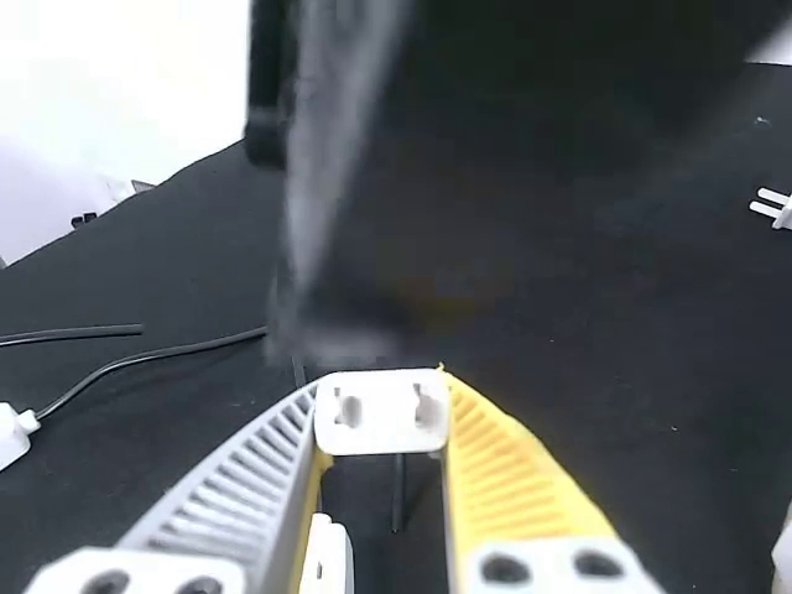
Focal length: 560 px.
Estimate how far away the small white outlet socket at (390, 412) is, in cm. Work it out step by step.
Physical span ≈ 2.6 cm
Opposite edges: (313, 415), (448, 410)
Span in the image = √((448 - 313)² + (415 - 410)²) = 135 px
Distance from the camera = focal length × physical span / span in the image = 560 × 2.6 / 135 = 10.8 cm
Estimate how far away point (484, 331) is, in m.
0.300
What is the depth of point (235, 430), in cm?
27.2
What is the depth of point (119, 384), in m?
0.310
